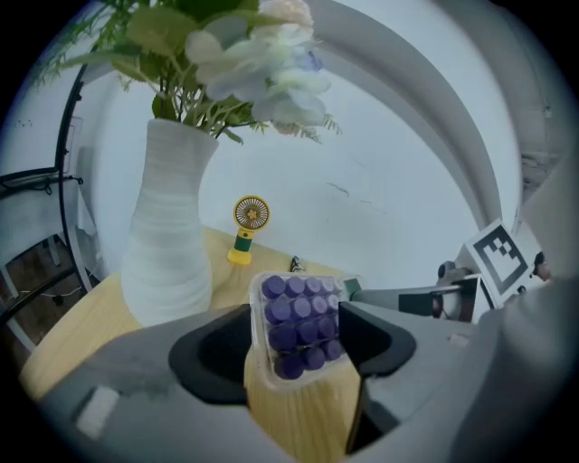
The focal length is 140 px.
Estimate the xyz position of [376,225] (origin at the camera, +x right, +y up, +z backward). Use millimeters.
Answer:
(278, 25, -408)

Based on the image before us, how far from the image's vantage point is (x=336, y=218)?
0.392 metres

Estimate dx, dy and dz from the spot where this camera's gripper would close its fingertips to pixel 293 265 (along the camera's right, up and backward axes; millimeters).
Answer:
(-5, -30, -237)

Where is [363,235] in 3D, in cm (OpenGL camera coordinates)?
(23.0, -0.8, -41.5)

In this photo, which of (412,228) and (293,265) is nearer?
(293,265)

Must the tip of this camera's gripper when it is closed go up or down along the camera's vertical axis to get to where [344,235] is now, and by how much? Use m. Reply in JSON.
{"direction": "up", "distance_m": 0.046}

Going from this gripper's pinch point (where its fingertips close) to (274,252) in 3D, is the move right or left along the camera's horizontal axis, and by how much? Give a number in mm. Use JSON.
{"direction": "left", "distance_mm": 59}

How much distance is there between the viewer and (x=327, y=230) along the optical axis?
400 millimetres

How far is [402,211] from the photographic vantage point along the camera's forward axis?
1.311 ft

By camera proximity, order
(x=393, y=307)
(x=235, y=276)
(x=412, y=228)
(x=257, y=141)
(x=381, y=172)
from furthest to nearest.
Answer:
(x=412, y=228), (x=381, y=172), (x=257, y=141), (x=235, y=276), (x=393, y=307)

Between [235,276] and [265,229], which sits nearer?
[235,276]

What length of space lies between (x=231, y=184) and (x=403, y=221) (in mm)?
578

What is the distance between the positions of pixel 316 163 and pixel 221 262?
1.096 ft

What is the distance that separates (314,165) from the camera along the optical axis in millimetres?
341

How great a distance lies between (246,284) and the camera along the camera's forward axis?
0.232 m

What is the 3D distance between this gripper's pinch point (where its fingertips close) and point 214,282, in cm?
16.9

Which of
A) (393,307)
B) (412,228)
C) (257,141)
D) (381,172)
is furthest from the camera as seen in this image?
(412,228)

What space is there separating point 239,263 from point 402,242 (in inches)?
21.84

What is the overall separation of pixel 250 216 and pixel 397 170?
46.6cm

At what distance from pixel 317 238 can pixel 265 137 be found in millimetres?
316

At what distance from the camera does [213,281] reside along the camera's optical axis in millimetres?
203

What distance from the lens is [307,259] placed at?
0.424m

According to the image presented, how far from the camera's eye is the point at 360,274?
1.503 ft

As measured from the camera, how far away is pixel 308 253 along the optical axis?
0.418 meters

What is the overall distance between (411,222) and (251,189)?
56.6 cm

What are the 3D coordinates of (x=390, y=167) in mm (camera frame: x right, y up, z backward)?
(308, 207, -351)

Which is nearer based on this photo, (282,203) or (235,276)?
(235,276)
